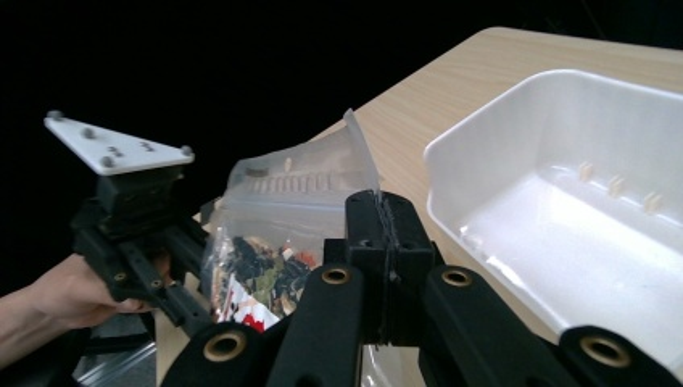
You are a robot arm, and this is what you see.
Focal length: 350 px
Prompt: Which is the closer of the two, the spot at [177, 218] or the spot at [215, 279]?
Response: spot at [215, 279]

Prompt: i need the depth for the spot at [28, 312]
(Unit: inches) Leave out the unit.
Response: 11.2

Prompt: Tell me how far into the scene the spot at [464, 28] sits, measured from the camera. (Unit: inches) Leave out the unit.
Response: 45.3

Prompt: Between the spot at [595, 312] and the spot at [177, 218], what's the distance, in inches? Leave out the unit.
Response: 12.0

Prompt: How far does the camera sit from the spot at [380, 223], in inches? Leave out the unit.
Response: 3.7

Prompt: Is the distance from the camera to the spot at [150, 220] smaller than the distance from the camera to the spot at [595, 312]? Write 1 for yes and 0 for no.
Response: 0

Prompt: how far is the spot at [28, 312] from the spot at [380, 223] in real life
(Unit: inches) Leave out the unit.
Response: 13.3

